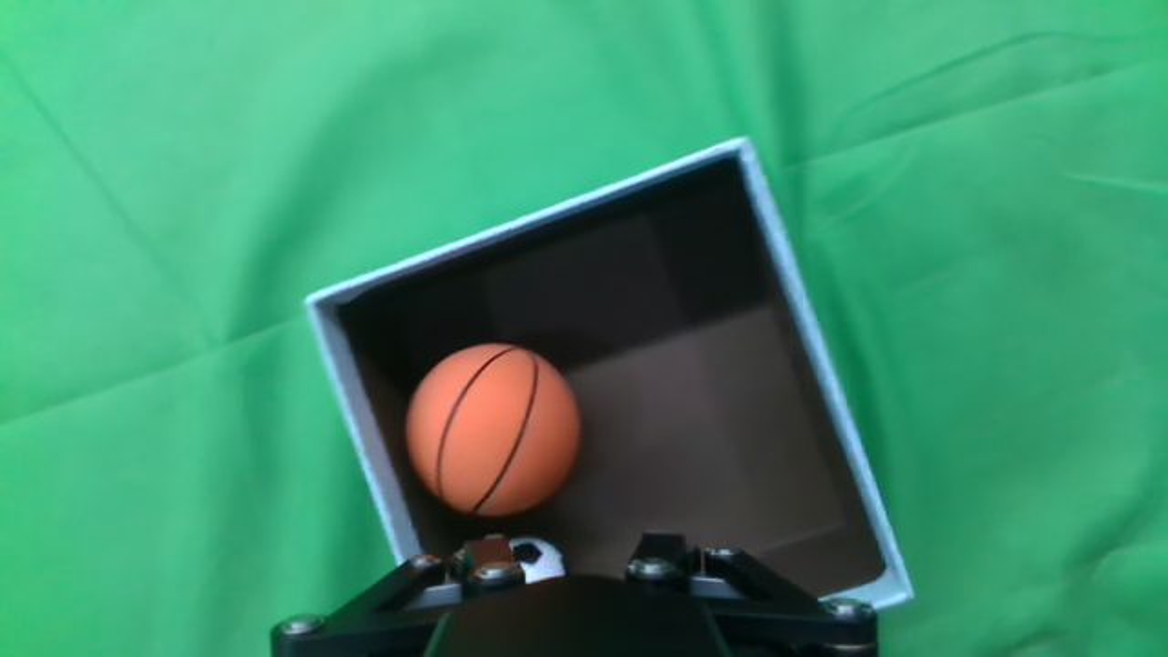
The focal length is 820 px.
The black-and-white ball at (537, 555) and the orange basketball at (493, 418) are 6.6 centimeters apart.
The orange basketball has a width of 5.8 centimeters.
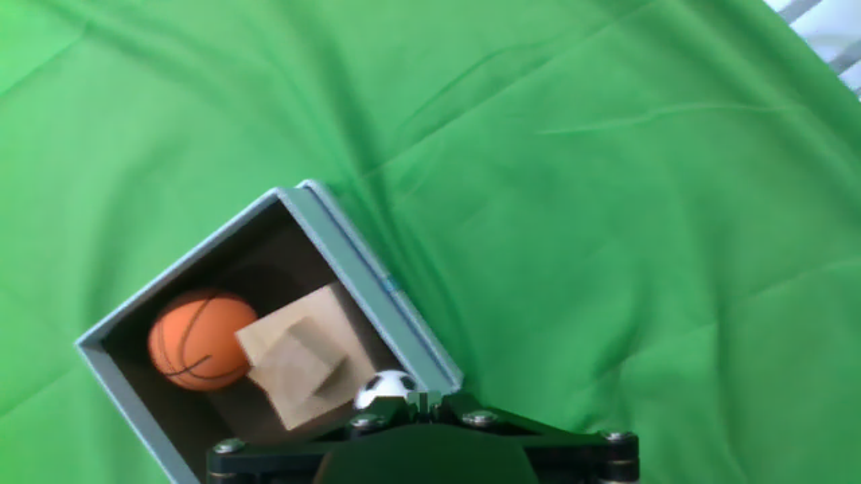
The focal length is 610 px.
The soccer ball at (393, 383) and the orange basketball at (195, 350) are 11.7 centimeters apart.
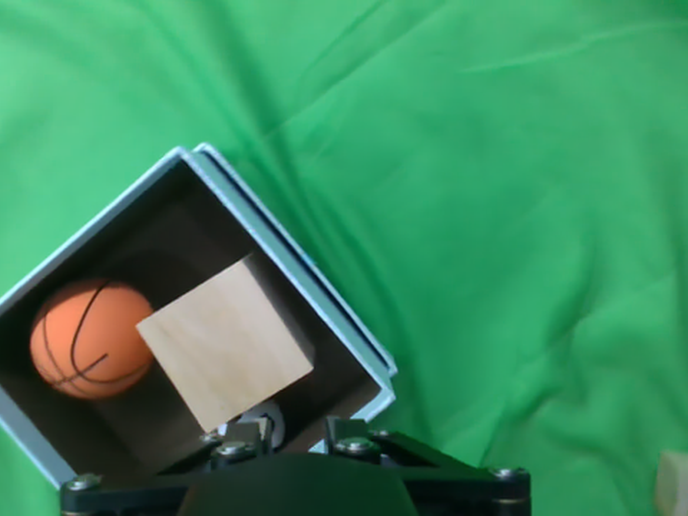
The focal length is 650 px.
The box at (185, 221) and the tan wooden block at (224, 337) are 8.6 centimeters apart.
